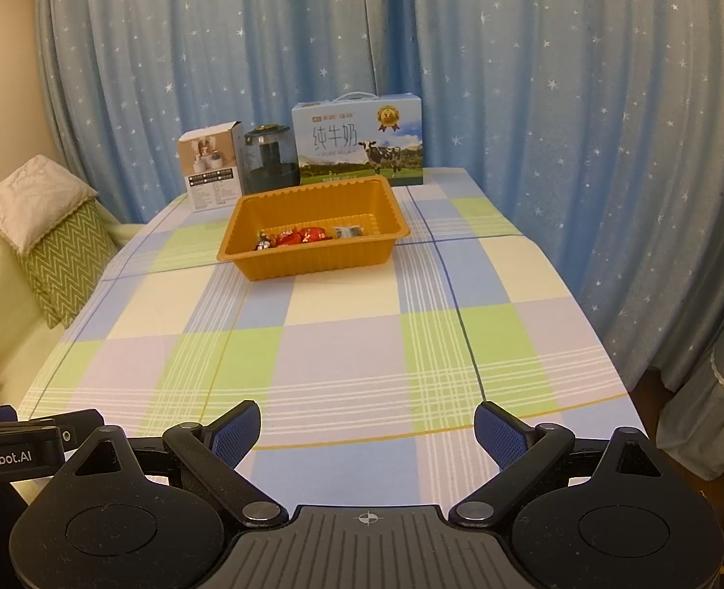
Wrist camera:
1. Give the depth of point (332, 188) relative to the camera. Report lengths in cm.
Its depth is about 64.1cm.
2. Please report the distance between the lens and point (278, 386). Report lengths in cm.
Close to 37.3cm.
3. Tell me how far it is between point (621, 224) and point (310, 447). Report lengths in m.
Roughly 1.128m.
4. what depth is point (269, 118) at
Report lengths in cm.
About 100.4cm from the camera.
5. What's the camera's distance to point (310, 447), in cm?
Roughly 31.1cm from the viewpoint.
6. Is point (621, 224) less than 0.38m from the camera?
no
